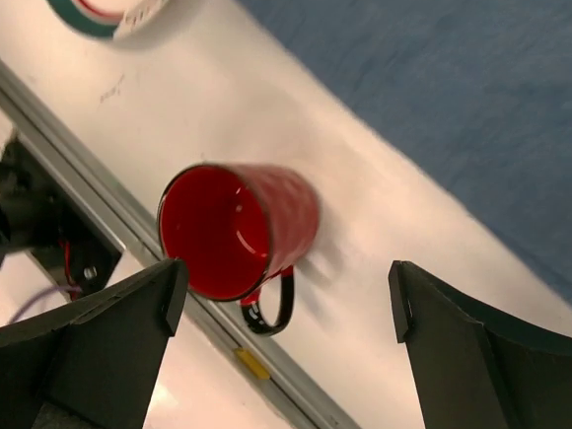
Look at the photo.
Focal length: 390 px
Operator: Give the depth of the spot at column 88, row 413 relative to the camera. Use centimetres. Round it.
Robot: 9 cm
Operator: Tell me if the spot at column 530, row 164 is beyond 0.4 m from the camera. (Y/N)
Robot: N
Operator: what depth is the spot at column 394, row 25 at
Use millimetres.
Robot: 248 mm
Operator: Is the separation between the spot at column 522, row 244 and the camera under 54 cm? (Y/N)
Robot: Y
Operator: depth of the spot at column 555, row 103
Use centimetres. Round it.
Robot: 21 cm
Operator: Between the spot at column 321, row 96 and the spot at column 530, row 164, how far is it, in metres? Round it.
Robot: 0.15 m
